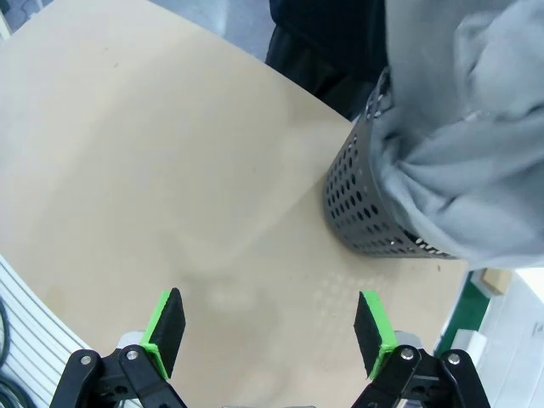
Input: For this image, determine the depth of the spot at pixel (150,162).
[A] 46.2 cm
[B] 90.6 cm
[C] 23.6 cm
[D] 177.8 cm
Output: [A]
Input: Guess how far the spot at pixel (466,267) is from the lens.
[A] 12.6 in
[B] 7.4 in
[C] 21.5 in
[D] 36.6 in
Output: [C]
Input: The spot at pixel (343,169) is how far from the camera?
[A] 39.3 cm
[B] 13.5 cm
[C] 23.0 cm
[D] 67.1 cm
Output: [A]
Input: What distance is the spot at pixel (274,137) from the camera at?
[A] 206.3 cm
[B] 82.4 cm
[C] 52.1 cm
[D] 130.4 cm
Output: [C]
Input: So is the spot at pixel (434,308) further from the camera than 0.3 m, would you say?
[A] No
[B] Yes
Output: [B]
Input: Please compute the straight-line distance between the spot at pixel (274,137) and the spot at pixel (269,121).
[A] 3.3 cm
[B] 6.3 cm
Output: [A]
